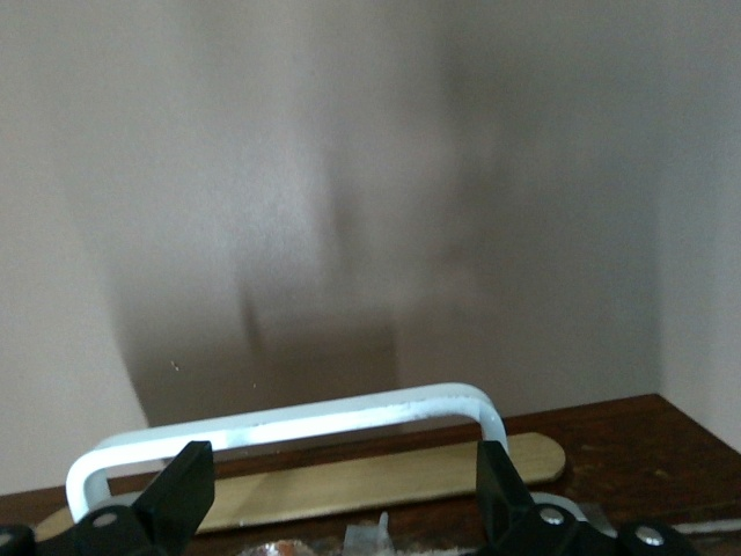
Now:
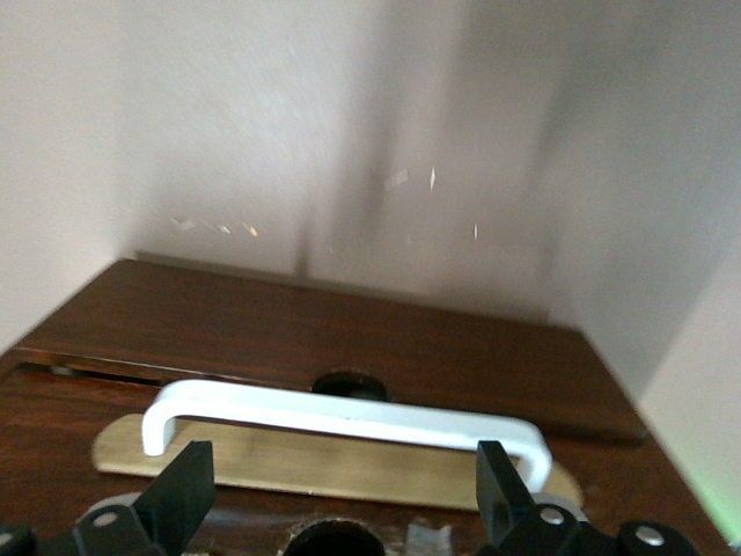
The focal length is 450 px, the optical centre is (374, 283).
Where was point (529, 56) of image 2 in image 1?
[445, 337]
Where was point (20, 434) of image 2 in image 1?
out of view
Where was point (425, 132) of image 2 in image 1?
hidden
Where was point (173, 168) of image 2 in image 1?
hidden
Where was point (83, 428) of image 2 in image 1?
out of view
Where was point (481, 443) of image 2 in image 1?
on the gripper
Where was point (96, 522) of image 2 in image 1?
on the gripper
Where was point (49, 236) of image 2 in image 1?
out of view
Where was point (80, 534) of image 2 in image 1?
on the gripper
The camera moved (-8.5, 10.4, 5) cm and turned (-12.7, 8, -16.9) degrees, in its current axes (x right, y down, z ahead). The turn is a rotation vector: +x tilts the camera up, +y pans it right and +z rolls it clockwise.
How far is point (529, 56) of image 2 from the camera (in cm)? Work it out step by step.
Match in image 1: (445, 337)
Lens distortion: small
Without the rotation = (445, 337) rotated by (12.7, -8, 16.9) degrees = (378, 247)
Disparity in y = 247 - 56 = 191 px
Pixels from centre = 247 - 283 = -36 px
Depth = (focal length * move down - pixels from centre * move ahead) / disparity = (450 * 10.4 - (-36) * 5) / 191 = (4680 - (-180)) / 191 = 4860 / 191 = 25.4 cm
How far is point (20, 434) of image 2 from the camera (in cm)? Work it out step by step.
Match in image 1: out of view, so can't triangulate
Estimated depth ≈ 18.2 cm
